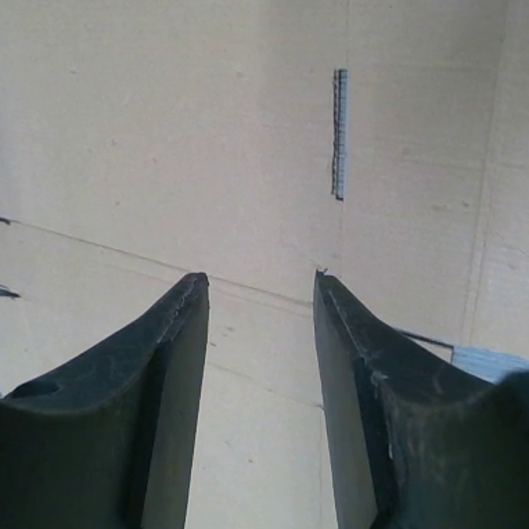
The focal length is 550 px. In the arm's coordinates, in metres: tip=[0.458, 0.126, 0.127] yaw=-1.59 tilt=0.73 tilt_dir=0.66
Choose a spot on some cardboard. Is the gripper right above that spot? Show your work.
Cardboard: at (522, 42)
Spot straight below the gripper: (382, 184)
Error right in the image ≈ 0.049 m
Error up in the image ≈ 0.060 m
Image right, in the arm's axes = (cos(yaw), sin(yaw)) = (cos(-1.59), sin(-1.59)) = (-0.019, -1.000)
Image up, in the arm's axes = (-sin(yaw), cos(yaw)) = (1.000, -0.019)
Move = error right × image right + error up × image up = 0.049 × (-0.019, -1.000) + 0.060 × (1.000, -0.019) = (0.059, -0.050) m
Goal = tip + move = (0.458, 0.126) + (0.059, -0.050) = (0.517, 0.076) m
Length of the move = √(0.059² + (-0.050)²) = 0.077 m
Lined up (within 0.02 m)? 0.077 ≥ 0.02, so no
